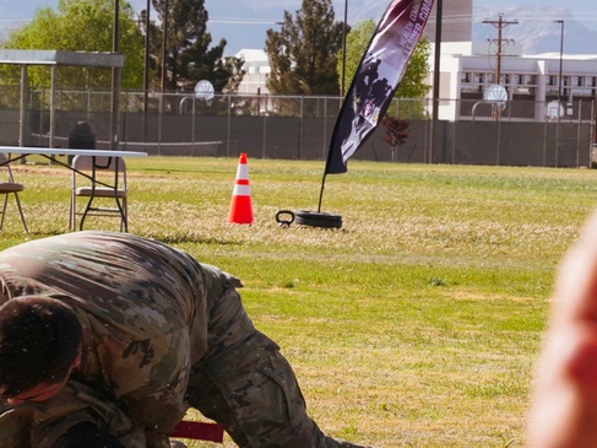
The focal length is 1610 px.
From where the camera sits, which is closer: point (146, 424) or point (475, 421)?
point (146, 424)

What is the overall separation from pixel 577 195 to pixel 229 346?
85.5 feet

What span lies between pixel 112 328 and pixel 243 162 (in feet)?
47.4

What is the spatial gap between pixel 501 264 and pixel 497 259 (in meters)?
0.58

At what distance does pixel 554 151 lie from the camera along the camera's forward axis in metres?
55.3

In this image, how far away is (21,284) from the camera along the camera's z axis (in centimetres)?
477

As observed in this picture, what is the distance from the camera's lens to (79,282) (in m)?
4.80

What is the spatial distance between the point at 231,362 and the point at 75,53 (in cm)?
1907

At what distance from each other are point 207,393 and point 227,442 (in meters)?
2.00

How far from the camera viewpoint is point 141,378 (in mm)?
4831

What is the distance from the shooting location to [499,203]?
26354mm

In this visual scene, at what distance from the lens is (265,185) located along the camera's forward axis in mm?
29674

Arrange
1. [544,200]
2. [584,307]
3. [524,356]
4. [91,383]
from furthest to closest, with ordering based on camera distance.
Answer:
[544,200] → [524,356] → [91,383] → [584,307]

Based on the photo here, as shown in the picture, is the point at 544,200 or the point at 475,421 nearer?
the point at 475,421

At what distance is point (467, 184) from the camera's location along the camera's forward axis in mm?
33924

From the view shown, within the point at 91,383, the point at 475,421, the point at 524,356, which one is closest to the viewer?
the point at 91,383

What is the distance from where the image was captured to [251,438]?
205 inches

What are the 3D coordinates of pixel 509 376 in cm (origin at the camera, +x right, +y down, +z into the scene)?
(118, 85, 895)

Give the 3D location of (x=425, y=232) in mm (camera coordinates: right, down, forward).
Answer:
(1531, 103, 19289)

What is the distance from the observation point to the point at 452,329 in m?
11.1

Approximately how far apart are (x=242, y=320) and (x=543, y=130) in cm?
5123

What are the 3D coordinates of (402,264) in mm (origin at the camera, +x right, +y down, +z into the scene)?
(1012, 393, 15603)

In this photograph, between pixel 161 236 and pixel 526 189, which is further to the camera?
pixel 526 189
